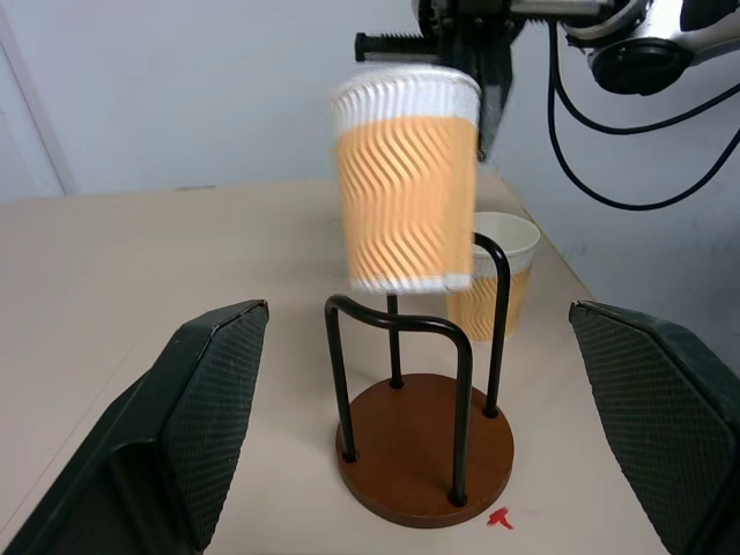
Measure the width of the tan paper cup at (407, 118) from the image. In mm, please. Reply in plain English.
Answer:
Maybe 58 mm.
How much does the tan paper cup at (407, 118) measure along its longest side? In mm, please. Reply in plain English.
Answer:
That's around 89 mm.
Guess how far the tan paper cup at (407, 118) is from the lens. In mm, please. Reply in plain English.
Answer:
179 mm or so.
